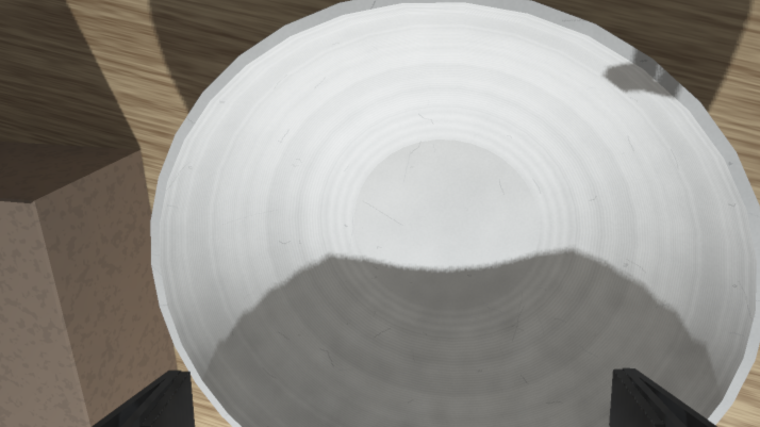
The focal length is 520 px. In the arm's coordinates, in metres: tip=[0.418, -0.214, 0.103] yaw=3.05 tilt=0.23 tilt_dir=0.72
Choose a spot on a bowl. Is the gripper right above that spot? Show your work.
Bowl: at (453, 224)
Spot straight below the gripper: (435, 232)
Gap right in the picture ≈ 0.008 m
Gap up in the picture ≈ 0.005 m
Picture right, in the arm's axes = (cos(yaw), sin(yaw)) = (cos(3.05), sin(3.05)) = (-0.996, 0.091)
Picture up, in the arm's axes = (-sin(yaw), cos(yaw)) = (-0.091, -0.996)
Move = gap right × picture right + gap up × picture up = 0.008 × (-0.996, 0.091) + 0.005 × (-0.091, -0.996) = (-0.008, -0.004) m
Goal = tip + move = (0.418, -0.214) + (-0.008, -0.004) = (0.410, -0.218) m
Distance to move = √((-0.008)² + (-0.004)²) = 0.009 m
Lined up (within 0.02 m)? 0.009 < 0.02, so yes
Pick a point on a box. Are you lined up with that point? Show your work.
Box: at (46, 284)
Spot straight below the gripper: (435, 232)
Gap right in the picture ≈ -0.130 m
Gap up in the picture ≈ -0.002 m
Picture right, in the arm's axes = (cos(yaw), sin(yaw)) = (cos(3.05), sin(3.05)) = (-0.996, 0.091)
Picture up, in the arm's axes = (-sin(yaw), cos(yaw)) = (-0.091, -0.996)
Move = gap right × picture right + gap up × picture up = -0.130 × (-0.996, 0.091) + (-0.002) × (-0.091, -0.996) = (0.130, -0.010) m
Goal = tip + move = (0.418, -0.214) + (0.130, -0.010) = (0.548, -0.224) m
Distance to move = √(0.130² + (-0.010)²) = 0.130 m
Lined up (within 0.02 m)? 0.130 ≥ 0.02, so no
